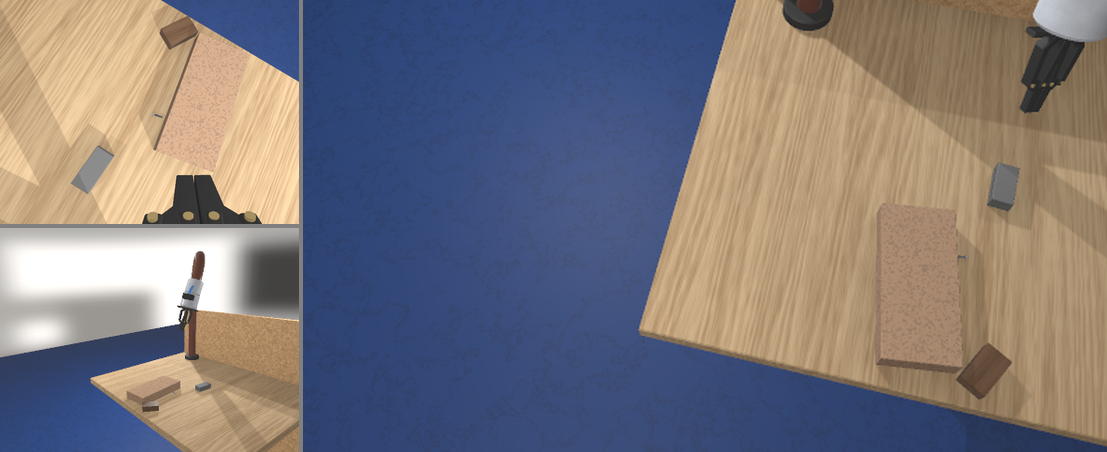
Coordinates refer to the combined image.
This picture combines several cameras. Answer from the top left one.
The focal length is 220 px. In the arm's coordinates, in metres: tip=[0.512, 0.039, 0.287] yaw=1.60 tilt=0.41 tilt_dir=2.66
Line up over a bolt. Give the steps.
Bolt: at (157, 115)
Spot straight below the gripper: (149, 151)
Gap right in the image: about 0.013 m
Gap up in the image: about 0.066 m
Image right, in the arm's axes = (cos(yaw), sin(yaw)) = (cos(1.60), sin(1.60)) = (-0.029, 1.000)
Image up, in the arm's axes = (-sin(yaw), cos(yaw)) = (-1.000, -0.029)
Move = gap right * image right + gap up * image up = 0.013 * (-0.029, 1.000) + 0.066 * (-1.000, -0.029) = (-0.066, 0.011) m
New position = tip + move = (0.512, 0.039) + (-0.066, 0.011) = (0.446, 0.050) m
Distance to move = sqrt((-0.066)^2 + 0.011^2) = 0.067 m
Lined up before moving (within 0.02 m)? 0.067 >= 0.02, so no
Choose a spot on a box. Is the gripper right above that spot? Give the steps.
Box: at (203, 103)
Spot straight below the gripper: (149, 151)
Gap right in the image: about 0.093 m
Gap up in the image: about 0.085 m
Image right, in the arm's axes = (cos(yaw), sin(yaw)) = (cos(1.60), sin(1.60)) = (-0.029, 1.000)
Image up, in the arm's axes = (-sin(yaw), cos(yaw)) = (-1.000, -0.029)
Move = gap right * image right + gap up * image up = 0.093 * (-0.029, 1.000) + 0.085 * (-1.000, -0.029) = (-0.088, 0.091) m
New position = tip + move = (0.512, 0.039) + (-0.088, 0.091) = (0.424, 0.130) m
Distance to move = sqrt((-0.088)^2 + 0.091^2) = 0.127 m
Lined up (within 0.02 m)? 0.127 >= 0.02, so no
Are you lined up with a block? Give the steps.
Block: at (92, 170)
Spot straight below the gripper: (149, 151)
Gap right in the image: about -0.095 m
Gap up in the image: about -0.025 m
Image right, in the arm's axes = (cos(yaw), sin(yaw)) = (cos(1.60), sin(1.60)) = (-0.029, 1.000)
Image up, in the arm's axes = (-sin(yaw), cos(yaw)) = (-1.000, -0.029)
Move = gap right * image right + gap up * image up = -0.095 * (-0.029, 1.000) + (-0.025) * (-1.000, -0.029) = (0.028, -0.094) m
New position = tip + move = (0.512, 0.039) + (0.028, -0.094) = (0.540, -0.055) m
Distance to move = sqrt(0.028^2 + (-0.094)^2) = 0.098 m
Lined up (within 0.02 m)? 0.098 >= 0.02, so no
